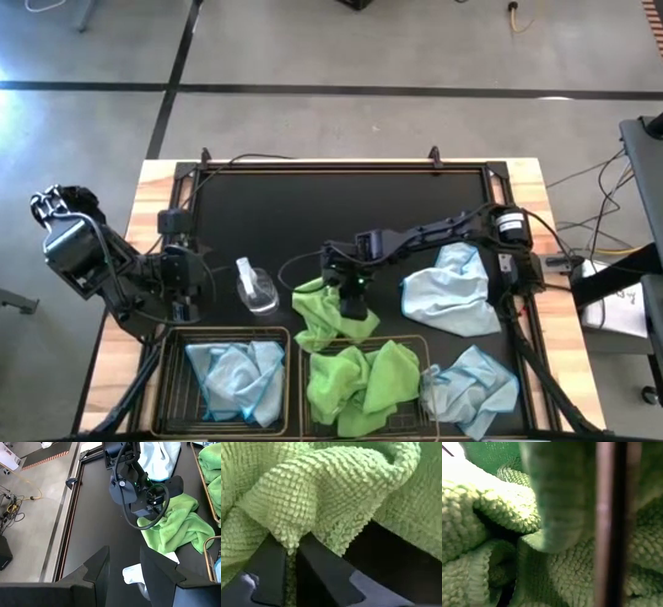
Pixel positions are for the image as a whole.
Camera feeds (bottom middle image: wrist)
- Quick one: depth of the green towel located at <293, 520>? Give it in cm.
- 9.3 centimeters.
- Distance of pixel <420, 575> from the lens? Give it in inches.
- 5.2 inches.
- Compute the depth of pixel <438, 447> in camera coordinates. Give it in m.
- 0.107 meters.
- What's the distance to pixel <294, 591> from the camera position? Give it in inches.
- 3.7 inches.
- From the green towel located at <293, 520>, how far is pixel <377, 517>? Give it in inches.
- 1.5 inches.
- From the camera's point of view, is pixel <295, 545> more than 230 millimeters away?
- No.
